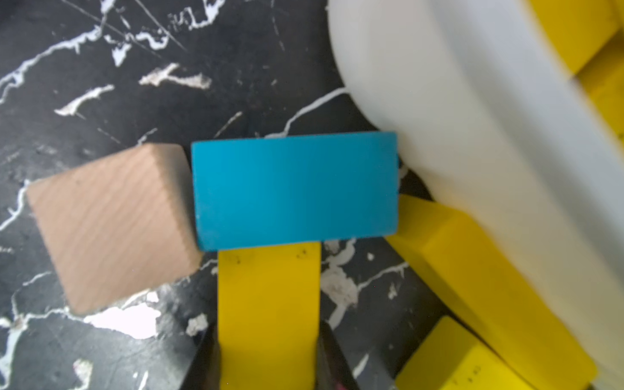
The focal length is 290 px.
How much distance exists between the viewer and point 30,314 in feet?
0.258

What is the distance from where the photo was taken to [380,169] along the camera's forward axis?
6.7 centimetres

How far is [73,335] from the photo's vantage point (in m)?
0.083

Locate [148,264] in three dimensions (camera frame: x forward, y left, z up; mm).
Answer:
(58, 35, -14)

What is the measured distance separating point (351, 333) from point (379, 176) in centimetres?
6.1

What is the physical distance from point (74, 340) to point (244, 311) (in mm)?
57

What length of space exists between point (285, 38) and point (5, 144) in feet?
0.288

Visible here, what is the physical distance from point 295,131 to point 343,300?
0.055 metres

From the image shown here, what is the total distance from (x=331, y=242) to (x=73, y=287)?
0.071 m

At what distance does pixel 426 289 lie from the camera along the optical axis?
0.108 meters

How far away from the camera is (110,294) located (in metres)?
0.057

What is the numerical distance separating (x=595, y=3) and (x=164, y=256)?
123mm

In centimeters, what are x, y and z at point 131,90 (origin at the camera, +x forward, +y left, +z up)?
(7.6, 5.4, 2.9)

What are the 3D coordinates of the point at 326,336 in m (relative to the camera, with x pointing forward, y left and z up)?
(0.089, -0.003, -0.039)

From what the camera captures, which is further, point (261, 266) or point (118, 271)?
point (261, 266)

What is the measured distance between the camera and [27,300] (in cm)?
7.8

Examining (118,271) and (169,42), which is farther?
(169,42)

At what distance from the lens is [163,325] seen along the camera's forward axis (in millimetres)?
89

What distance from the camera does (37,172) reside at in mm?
73

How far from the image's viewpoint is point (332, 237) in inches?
2.62
